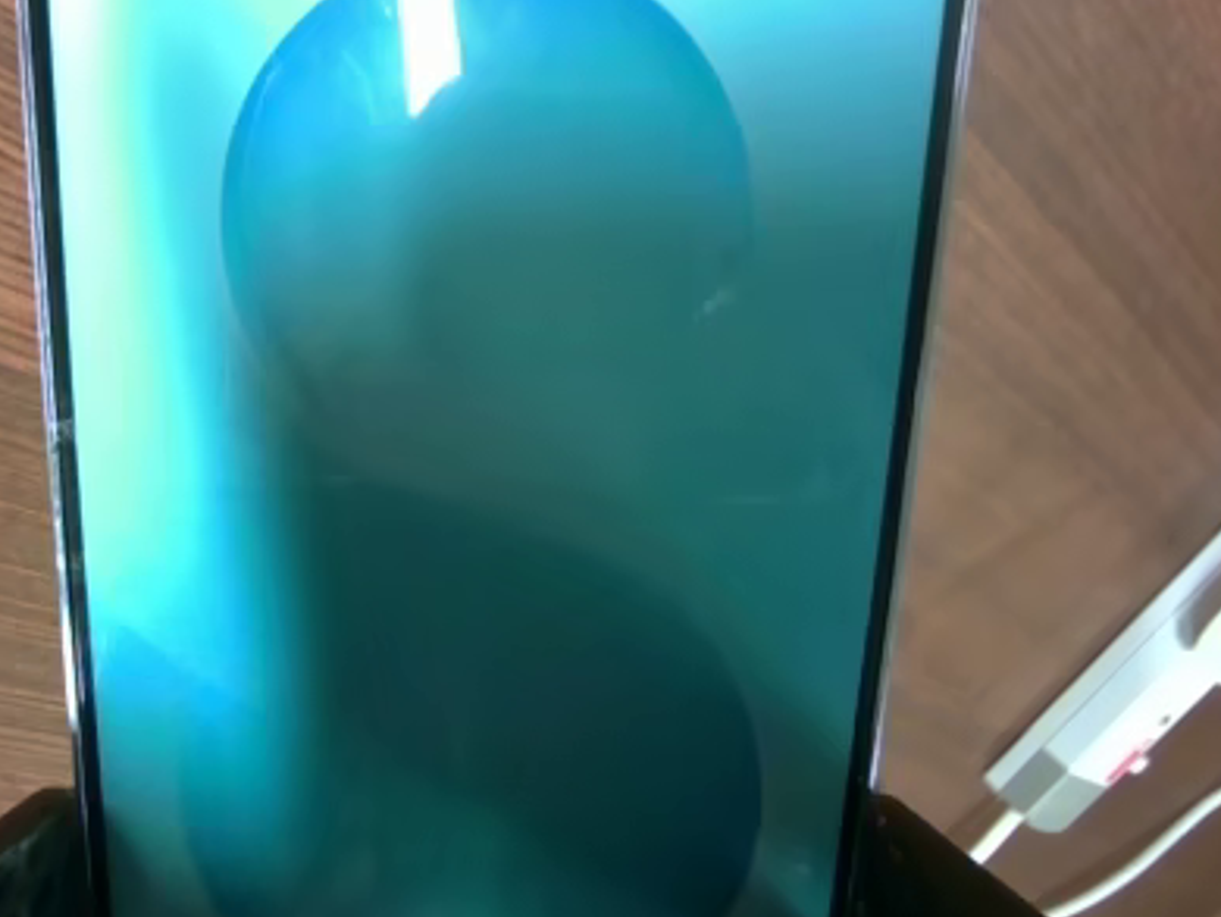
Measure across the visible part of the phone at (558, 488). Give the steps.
True size ≈ 6.3 cm
Edges: (54, 488), (903, 488)
Apparent size = 903 - 54 = 849 px
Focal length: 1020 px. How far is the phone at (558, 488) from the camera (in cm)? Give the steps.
Distance from the camera = focal length * true size / apparent size = 1020 * 6.3 / 849 = 7.6 cm
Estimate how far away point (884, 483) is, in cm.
7.7
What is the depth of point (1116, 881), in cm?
58.4
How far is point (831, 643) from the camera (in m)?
0.079
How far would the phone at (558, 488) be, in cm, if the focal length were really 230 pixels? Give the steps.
Distance from the camera = focal length * true size / apparent size = 230 * 6.3 / 849 = 1.7 cm
